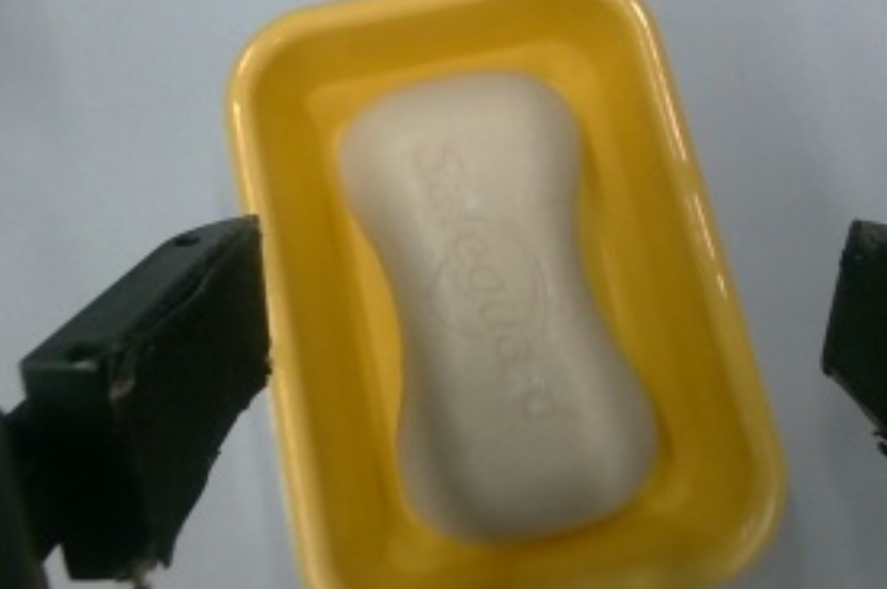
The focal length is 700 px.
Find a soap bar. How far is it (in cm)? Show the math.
Position in the image: (526, 430)
Edge pixels: (452, 77), (544, 532)
Span in the image = √((544 − 452)² + (532 − 77)²) = 464 px
Real span ≈ 8.9 cm
Depth = focal length × real span / span in the image = 700 × 8.9 / 464 = 13.4 cm
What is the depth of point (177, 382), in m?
0.06
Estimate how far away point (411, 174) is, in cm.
13.5
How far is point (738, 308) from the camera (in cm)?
13.7
